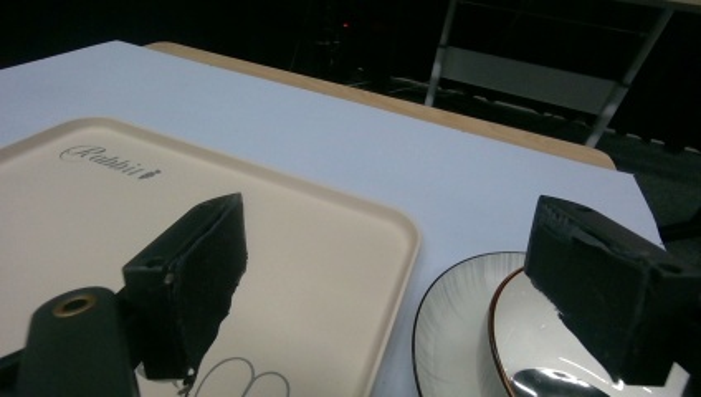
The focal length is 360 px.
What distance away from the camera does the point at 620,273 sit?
64 mm

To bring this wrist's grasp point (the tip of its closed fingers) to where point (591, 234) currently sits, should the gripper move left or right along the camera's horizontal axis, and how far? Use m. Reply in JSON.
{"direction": "right", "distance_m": 0.039}

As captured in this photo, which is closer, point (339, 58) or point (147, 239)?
point (147, 239)

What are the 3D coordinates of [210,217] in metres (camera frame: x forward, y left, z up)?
(0.072, 0.028, -0.004)

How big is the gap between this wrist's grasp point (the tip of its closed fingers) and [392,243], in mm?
184

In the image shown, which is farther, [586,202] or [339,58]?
[339,58]

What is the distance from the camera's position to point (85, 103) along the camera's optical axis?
42.6 centimetres

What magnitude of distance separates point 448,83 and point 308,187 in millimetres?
2054

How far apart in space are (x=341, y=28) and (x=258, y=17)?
2.389ft

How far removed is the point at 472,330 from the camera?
0.216m

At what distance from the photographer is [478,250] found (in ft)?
0.982

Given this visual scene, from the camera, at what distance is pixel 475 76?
5.608 feet

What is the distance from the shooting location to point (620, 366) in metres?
0.065

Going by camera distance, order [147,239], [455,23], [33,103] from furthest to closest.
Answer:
[455,23]
[33,103]
[147,239]

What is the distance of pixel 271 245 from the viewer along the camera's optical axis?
10.98 inches

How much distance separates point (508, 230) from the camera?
12.68 inches

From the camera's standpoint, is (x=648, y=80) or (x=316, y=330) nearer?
(x=316, y=330)

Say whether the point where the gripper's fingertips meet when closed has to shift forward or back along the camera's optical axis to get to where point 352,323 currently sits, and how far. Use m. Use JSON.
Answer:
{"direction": "forward", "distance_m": 0.120}

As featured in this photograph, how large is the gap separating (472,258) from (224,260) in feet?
0.682

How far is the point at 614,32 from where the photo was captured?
5.304 ft

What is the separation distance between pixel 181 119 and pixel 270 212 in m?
0.201

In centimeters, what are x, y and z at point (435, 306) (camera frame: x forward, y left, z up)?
(21.8, -5.2, -6.6)

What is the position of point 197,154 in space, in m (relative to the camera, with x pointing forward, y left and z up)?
(0.356, 0.151, 0.043)

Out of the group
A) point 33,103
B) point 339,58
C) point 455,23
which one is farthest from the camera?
point 339,58

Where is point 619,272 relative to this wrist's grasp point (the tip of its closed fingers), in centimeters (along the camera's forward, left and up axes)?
(-4.8, -4.0, -0.7)

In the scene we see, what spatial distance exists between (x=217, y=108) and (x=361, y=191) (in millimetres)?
231

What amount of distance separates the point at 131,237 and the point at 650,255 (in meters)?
0.302
